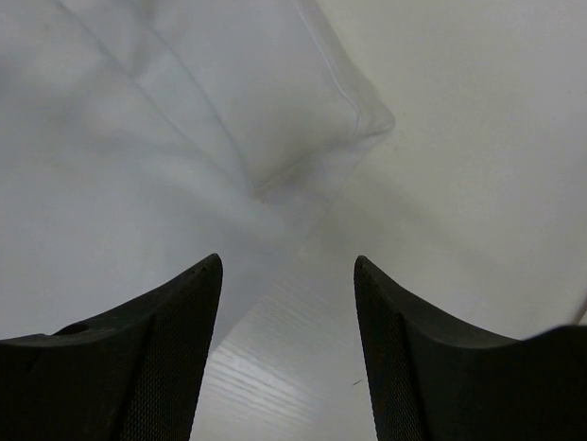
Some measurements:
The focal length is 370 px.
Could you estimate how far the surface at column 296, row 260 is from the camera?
9.1 inches.
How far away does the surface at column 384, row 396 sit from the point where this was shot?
3.7 inches.
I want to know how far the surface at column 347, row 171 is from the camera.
8.9 inches.
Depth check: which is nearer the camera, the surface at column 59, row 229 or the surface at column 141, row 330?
The surface at column 141, row 330.
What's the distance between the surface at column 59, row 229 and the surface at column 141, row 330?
5.7 inches.
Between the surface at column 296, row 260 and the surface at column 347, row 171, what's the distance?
2.5 inches.
